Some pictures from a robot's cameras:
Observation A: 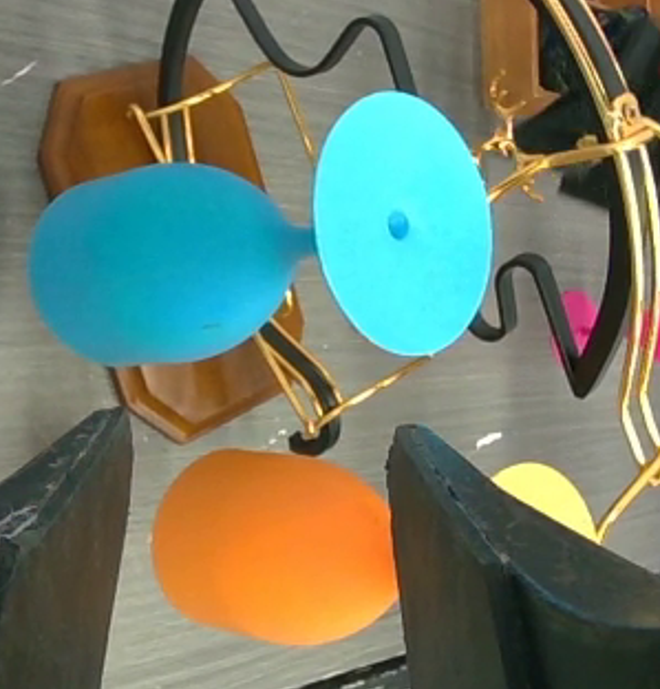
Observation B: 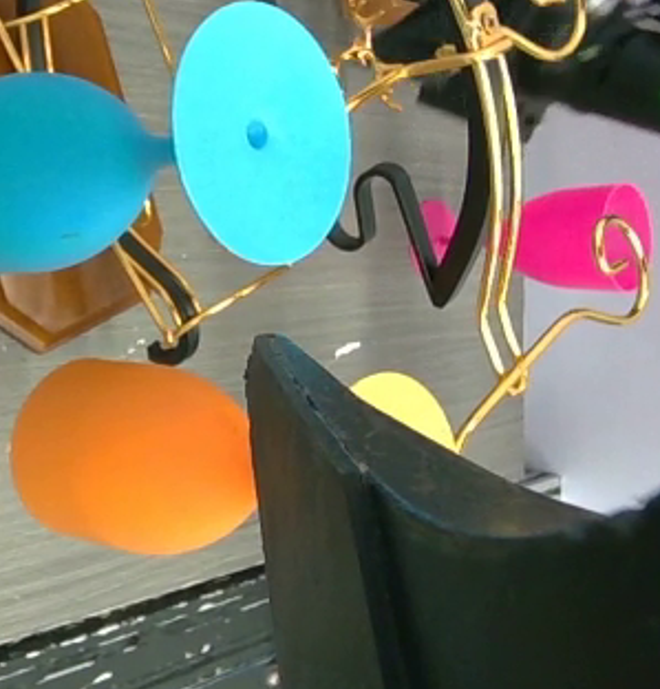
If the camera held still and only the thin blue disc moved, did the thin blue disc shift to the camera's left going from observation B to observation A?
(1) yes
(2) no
2
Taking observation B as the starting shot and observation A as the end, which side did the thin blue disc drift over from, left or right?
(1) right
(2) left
2
